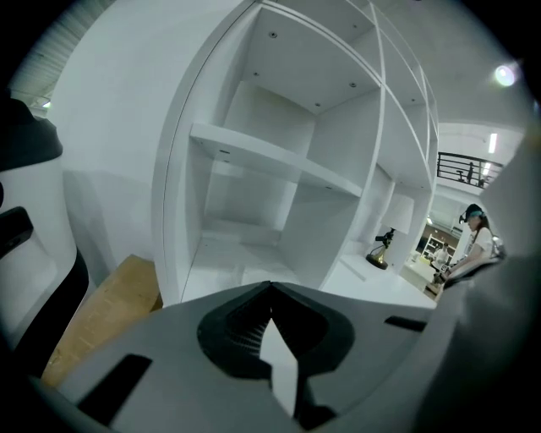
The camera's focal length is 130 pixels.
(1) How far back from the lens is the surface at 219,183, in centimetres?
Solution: 35.9 cm.
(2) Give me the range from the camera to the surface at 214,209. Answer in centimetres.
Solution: 37.8 cm.
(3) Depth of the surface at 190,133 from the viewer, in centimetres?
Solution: 9.6 cm.
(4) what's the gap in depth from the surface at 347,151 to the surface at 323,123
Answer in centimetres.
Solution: 7.9 cm.
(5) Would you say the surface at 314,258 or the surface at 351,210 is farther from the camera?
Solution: The surface at 314,258.
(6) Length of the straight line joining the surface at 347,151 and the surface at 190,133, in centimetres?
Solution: 28.2 cm.
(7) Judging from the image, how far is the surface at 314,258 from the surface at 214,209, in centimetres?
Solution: 31.5 cm.
